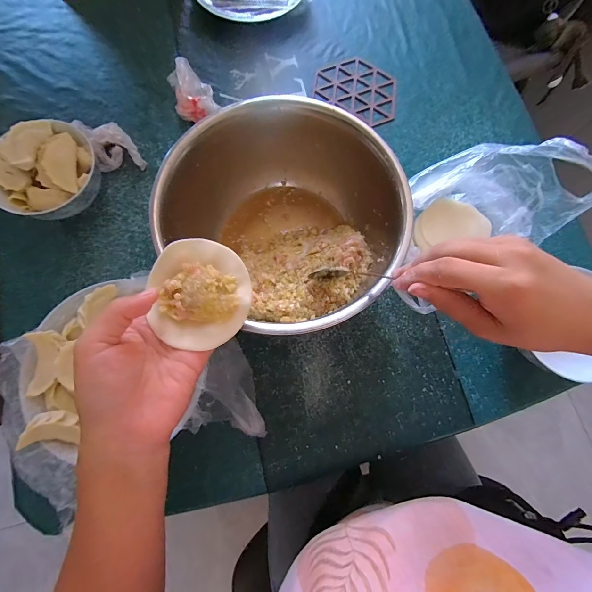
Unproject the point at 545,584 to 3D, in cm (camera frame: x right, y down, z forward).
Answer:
(15.4, 17.9, 19.1)

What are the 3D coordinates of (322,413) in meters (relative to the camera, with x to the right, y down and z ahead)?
(0.031, 0.138, 0.363)

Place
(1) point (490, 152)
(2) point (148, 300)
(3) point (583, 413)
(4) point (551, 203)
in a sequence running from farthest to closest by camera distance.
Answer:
1. (3) point (583, 413)
2. (4) point (551, 203)
3. (1) point (490, 152)
4. (2) point (148, 300)

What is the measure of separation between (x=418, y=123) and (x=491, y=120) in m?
0.112

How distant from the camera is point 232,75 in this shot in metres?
0.475

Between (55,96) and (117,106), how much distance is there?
92 mm

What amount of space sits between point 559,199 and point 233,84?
46.5cm

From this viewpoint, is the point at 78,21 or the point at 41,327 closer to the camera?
the point at 41,327

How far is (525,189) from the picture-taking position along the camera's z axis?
372 mm

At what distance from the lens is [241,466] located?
13.68 inches

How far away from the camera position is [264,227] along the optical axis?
1.370ft

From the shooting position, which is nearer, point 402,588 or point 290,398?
point 402,588

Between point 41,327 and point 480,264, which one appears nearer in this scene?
point 480,264

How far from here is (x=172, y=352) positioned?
0.228 m

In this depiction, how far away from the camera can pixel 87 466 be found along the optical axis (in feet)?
0.655

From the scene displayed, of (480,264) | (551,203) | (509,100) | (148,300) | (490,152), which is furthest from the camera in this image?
(509,100)

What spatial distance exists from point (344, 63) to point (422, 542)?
0.604 meters

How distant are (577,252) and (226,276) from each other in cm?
47.6

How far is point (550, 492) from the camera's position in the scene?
1.002 meters

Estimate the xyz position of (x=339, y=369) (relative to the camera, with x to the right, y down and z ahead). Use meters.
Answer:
(0.053, 0.089, 0.377)

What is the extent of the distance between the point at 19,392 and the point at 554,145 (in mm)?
599

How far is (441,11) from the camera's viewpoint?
50.8 centimetres

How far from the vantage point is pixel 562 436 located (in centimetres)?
105.6
